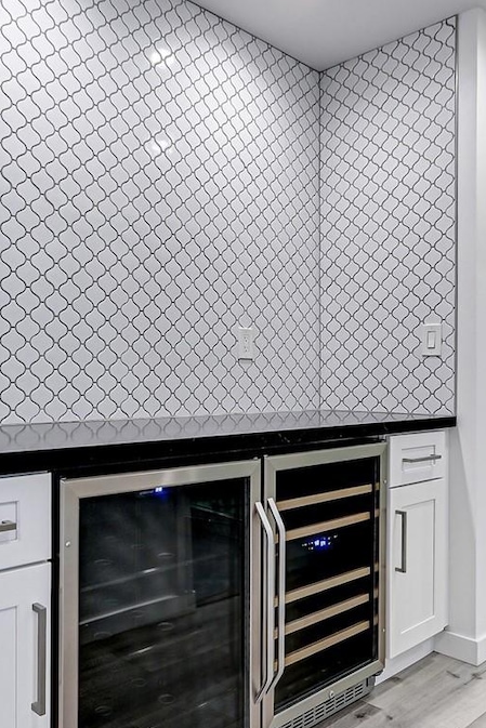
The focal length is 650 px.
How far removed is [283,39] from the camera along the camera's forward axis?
2821mm

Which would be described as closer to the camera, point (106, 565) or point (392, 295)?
point (106, 565)

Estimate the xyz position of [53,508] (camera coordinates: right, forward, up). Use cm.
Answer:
(-40, 135, -31)

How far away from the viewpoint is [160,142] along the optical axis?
7.82 feet

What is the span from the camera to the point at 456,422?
258 centimetres

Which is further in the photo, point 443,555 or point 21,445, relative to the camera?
point 443,555

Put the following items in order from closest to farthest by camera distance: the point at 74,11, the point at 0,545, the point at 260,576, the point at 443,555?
1. the point at 0,545
2. the point at 260,576
3. the point at 74,11
4. the point at 443,555

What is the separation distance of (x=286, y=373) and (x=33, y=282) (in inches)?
50.8

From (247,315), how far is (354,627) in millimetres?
1280

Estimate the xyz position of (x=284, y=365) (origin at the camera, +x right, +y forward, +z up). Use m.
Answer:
(0.18, 2.91, -0.01)

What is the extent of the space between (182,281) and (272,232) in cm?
60

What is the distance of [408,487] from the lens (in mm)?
2356

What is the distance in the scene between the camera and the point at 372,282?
9.55 ft

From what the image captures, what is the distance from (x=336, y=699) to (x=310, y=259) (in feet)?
6.10

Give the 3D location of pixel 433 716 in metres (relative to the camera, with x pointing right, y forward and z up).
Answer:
(0.63, 2.13, -1.17)

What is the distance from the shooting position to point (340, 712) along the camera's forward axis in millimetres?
2136

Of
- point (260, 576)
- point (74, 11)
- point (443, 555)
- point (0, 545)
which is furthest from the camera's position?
point (443, 555)

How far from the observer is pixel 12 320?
1938mm

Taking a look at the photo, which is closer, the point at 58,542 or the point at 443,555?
the point at 58,542

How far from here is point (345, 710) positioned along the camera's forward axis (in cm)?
216

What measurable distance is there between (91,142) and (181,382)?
0.90 meters

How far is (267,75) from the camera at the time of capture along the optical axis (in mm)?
2858

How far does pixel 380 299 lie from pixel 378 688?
1.57m
